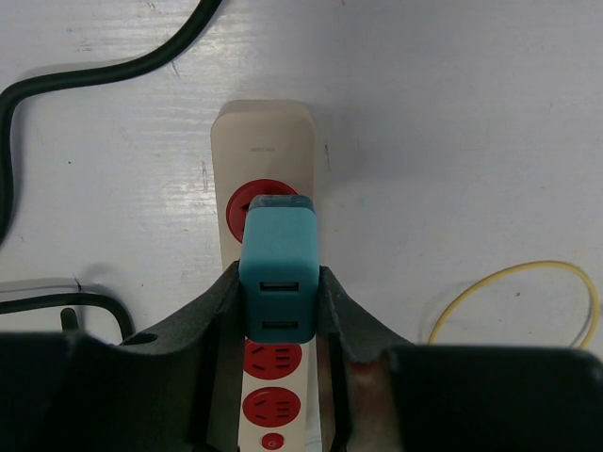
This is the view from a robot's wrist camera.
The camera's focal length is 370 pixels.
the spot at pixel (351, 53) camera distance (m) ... 0.170
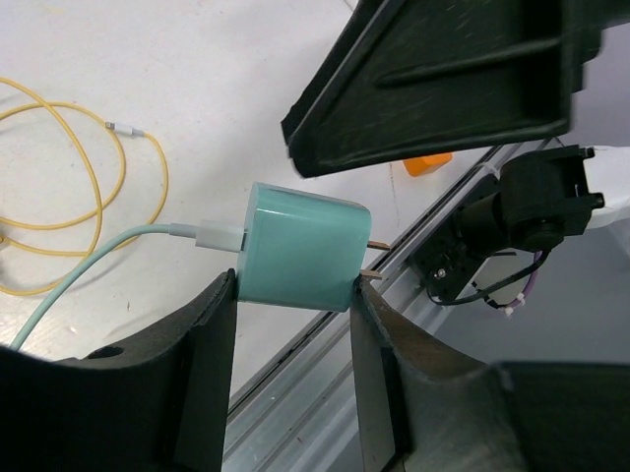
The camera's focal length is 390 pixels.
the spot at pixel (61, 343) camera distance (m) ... 0.280
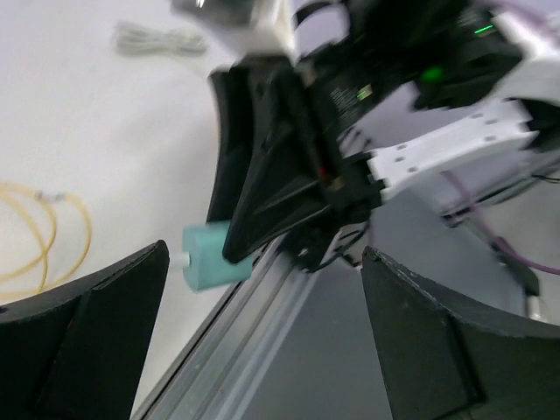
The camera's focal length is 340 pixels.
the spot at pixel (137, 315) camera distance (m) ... 0.117
